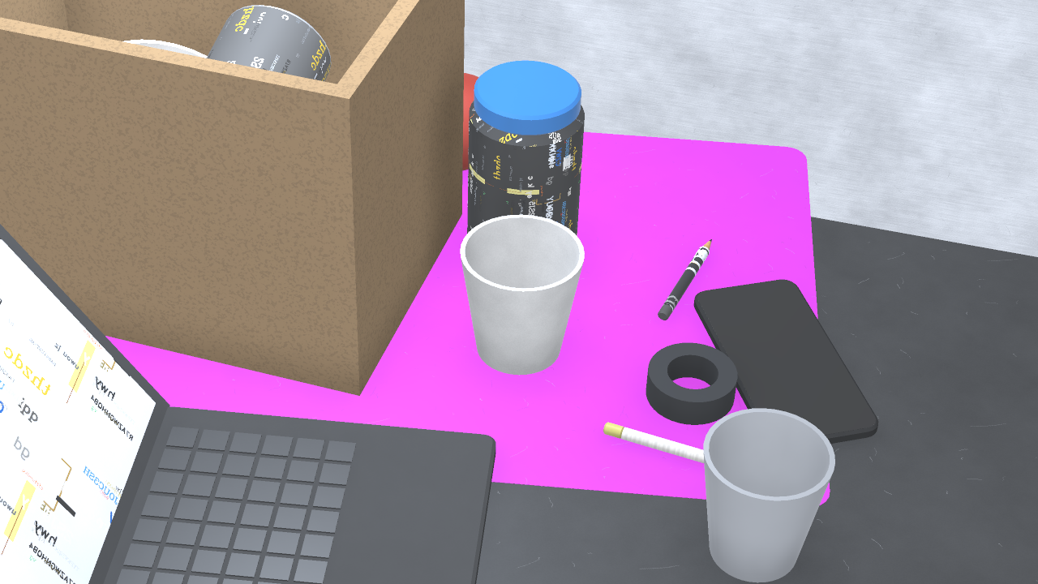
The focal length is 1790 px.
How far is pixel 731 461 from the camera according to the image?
101.6 centimetres

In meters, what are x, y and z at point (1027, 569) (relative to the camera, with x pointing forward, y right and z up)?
(1.022, 0.290, -0.159)

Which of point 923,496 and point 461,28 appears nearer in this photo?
point 923,496

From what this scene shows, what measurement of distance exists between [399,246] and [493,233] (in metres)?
0.060

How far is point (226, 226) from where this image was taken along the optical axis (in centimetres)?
106.4

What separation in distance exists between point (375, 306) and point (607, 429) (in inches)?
6.39

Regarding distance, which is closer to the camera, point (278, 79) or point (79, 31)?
point (278, 79)

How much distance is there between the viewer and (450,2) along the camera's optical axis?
1127 mm

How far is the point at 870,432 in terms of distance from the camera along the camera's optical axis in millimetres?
1098

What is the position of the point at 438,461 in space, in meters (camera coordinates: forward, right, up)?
(1.057, -0.048, -0.100)

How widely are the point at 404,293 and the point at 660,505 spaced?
23.1 cm

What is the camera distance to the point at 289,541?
100.4 cm

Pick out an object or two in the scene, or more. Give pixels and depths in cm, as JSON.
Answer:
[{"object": "cup", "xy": [769, 469], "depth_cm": 102.3}, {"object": "phone", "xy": [785, 357], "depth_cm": 114.5}]

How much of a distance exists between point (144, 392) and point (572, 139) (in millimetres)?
312

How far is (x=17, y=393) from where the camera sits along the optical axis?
97.2cm

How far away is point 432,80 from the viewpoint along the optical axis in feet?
3.691

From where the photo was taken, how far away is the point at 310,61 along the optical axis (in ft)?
3.748
